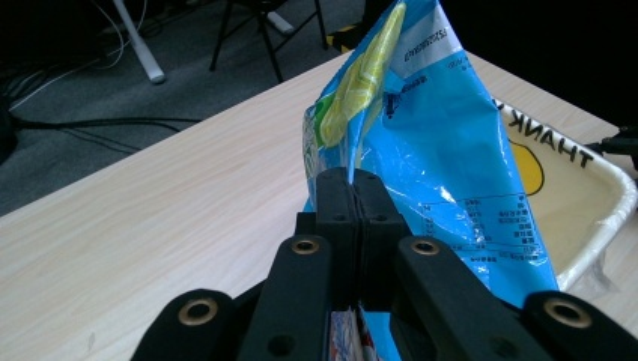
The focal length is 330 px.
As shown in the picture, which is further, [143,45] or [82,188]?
[143,45]

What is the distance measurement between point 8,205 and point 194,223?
126.9 centimetres

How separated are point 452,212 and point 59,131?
1.76 meters

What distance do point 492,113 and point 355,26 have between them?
186.3cm

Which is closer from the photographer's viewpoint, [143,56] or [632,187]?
[632,187]

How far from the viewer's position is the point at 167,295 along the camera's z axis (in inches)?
13.35

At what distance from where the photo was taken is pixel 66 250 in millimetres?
373

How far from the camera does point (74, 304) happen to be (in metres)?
0.34

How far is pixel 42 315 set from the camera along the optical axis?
0.33m

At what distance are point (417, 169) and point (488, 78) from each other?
48.5cm

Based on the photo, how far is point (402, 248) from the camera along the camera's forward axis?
0.238ft

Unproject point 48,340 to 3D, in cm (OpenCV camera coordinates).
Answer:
(-26.3, 15.6, 31.5)

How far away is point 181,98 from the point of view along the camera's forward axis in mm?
1522

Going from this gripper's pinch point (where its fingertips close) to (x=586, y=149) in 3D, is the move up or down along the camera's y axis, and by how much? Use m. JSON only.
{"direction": "up", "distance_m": 0.032}

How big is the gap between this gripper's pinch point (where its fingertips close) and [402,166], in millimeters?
50

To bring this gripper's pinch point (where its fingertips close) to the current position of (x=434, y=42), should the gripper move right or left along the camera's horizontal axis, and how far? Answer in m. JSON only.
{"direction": "right", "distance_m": 0.034}

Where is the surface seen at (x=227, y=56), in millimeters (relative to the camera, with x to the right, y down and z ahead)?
(-482, -657, 1719)

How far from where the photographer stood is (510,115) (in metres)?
0.28

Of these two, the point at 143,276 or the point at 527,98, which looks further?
the point at 527,98

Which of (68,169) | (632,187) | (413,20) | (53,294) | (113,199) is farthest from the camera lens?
(68,169)

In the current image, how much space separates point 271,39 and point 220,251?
5.494 feet

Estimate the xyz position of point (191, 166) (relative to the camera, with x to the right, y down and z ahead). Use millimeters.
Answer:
(-173, -20, 444)

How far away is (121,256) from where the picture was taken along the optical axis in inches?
14.44

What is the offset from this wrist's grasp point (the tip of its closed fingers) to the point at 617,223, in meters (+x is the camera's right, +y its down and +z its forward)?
(0.193, 0.022, 0.107)

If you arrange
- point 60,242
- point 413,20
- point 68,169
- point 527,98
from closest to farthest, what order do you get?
point 413,20
point 60,242
point 527,98
point 68,169

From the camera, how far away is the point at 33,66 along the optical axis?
168.5cm

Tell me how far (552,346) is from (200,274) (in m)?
0.35
